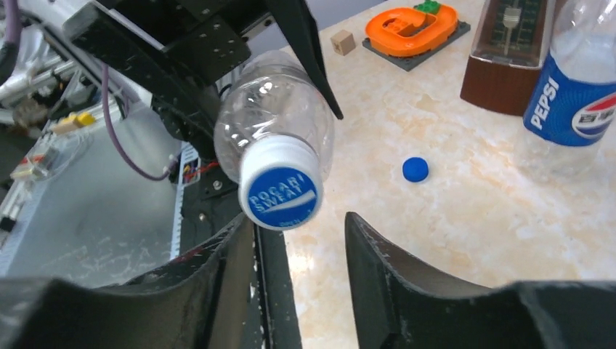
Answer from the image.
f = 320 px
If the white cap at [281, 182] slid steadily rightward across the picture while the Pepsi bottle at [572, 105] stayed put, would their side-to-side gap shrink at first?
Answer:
yes
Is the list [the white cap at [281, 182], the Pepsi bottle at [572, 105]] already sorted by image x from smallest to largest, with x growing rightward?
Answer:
yes
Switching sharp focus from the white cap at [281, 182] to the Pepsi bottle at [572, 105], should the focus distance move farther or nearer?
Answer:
farther
